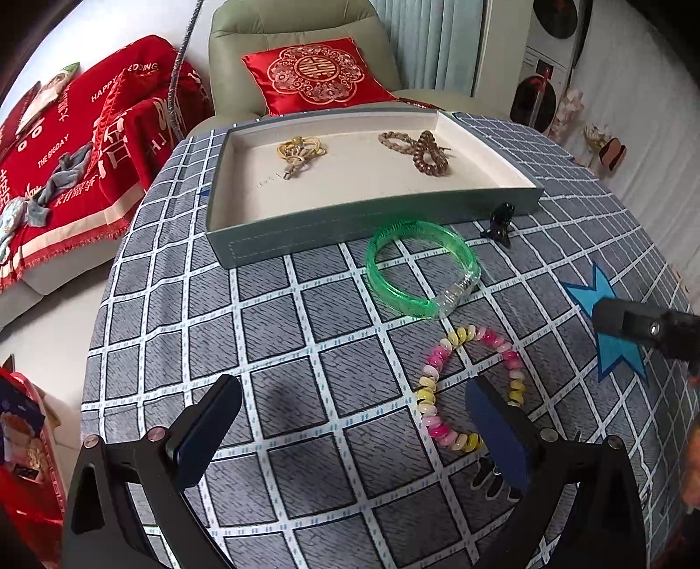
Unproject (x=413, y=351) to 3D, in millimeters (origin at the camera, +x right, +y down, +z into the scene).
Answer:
(33, 28, 142)

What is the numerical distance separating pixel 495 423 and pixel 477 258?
135 millimetres

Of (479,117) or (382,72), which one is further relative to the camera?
(382,72)

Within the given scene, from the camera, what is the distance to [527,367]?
13.4cm

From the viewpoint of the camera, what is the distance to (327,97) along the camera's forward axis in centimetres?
63.6

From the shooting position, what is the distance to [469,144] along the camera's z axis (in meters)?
0.276

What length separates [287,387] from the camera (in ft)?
0.426

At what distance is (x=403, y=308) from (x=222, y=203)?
160 mm

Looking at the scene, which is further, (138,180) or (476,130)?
(138,180)

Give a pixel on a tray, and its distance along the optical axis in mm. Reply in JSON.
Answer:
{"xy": [350, 219], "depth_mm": 169}

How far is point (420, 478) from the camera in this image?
0.343 ft

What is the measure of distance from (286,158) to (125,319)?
0.700 ft

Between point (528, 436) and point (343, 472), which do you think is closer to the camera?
point (528, 436)

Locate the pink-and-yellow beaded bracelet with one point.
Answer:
(426, 396)

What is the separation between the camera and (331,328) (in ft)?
0.489

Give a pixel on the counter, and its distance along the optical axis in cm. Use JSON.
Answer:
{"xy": [306, 333], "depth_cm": 14.7}

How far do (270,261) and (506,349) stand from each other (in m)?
0.161

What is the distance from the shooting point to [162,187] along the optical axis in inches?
9.44

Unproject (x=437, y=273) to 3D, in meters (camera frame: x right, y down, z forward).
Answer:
(0.056, -0.017, 0.174)

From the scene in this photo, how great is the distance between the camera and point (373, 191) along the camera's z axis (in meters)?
0.220

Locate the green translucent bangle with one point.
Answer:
(422, 274)
